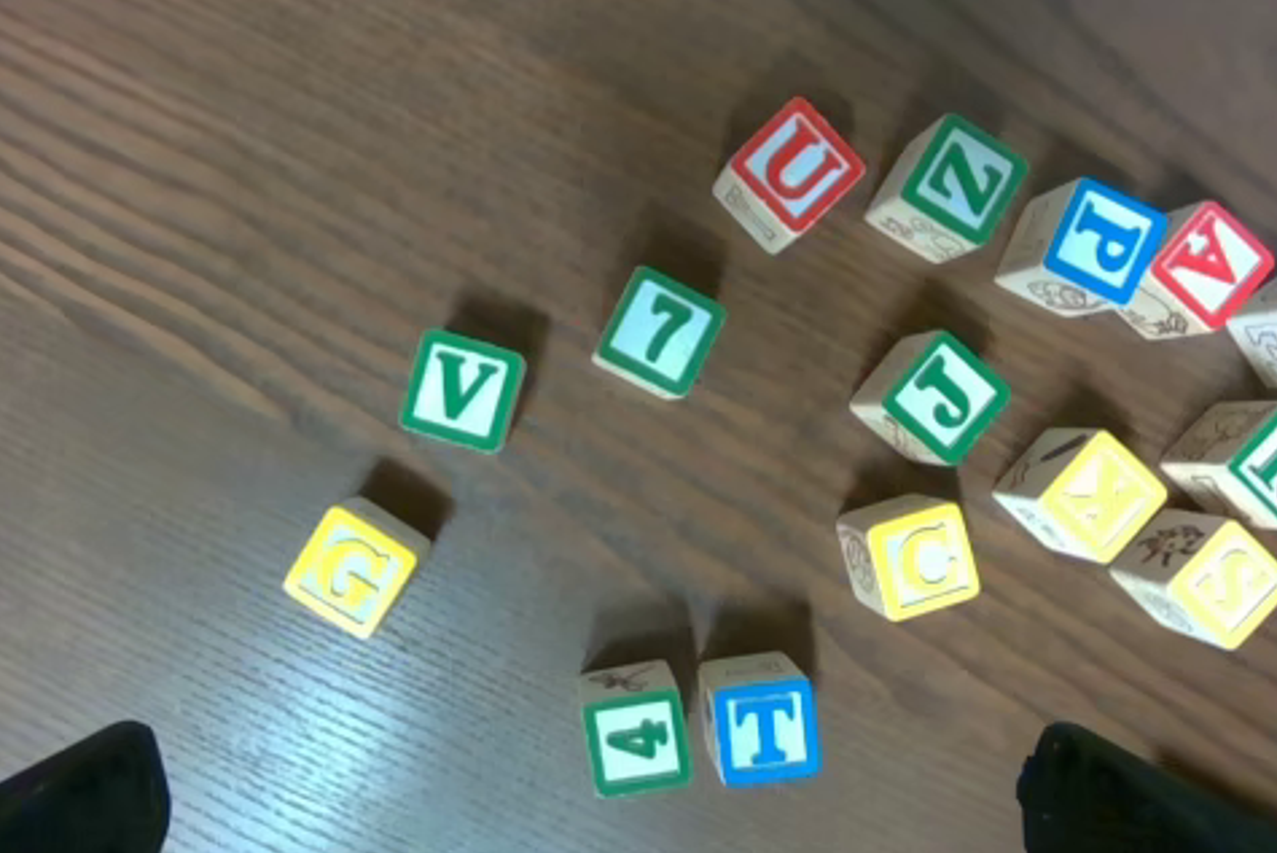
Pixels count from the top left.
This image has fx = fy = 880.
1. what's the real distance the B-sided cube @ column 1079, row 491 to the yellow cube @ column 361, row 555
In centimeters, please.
Best guess: 21.6 centimeters.
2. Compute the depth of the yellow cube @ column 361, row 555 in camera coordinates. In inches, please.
The depth is 10.1 inches.
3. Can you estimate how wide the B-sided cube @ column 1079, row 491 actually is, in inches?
About 1.6 inches across.
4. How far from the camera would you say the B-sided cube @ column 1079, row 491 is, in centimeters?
Roughly 26.3 centimeters.
